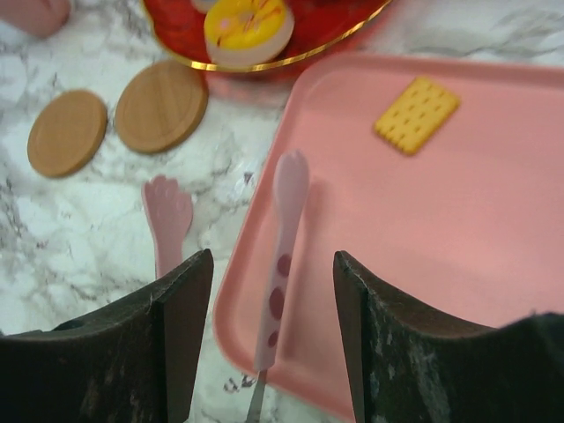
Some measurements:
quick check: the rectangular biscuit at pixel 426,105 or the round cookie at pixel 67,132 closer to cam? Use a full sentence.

Of the round cookie at pixel 67,132 and the rectangular biscuit at pixel 426,105, the one nearer the lens is the rectangular biscuit.

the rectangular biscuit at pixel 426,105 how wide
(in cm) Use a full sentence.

A gripper closing on the rectangular biscuit at pixel 426,105 needs an opening of about 3.2 centimetres.

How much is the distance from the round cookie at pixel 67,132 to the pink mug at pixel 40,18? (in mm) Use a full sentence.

The round cookie at pixel 67,132 and the pink mug at pixel 40,18 are 147 millimetres apart.

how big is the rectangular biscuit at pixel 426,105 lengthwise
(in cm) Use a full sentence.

Tip to tip, the rectangular biscuit at pixel 426,105 measures about 4.6 centimetres.

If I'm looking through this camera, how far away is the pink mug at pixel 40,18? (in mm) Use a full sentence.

In camera coordinates, the pink mug at pixel 40,18 has a depth of 360 millimetres.

